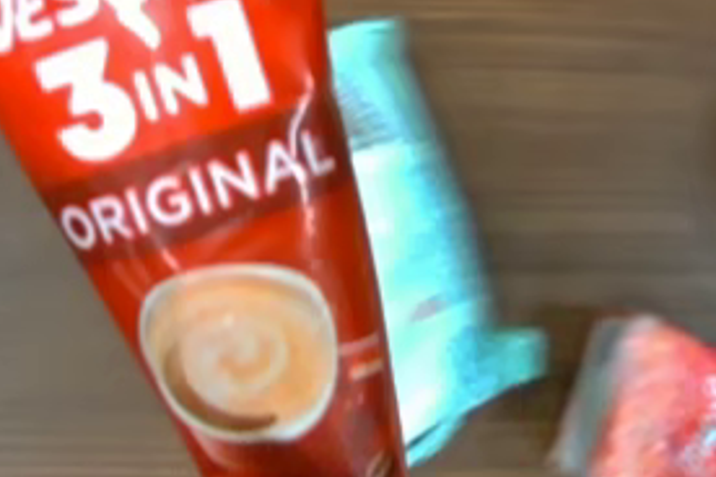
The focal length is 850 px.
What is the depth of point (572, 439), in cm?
26.9
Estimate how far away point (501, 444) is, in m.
0.27
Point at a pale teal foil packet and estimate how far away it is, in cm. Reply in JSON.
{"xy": [465, 359], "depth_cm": 23.1}
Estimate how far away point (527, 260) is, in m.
0.27
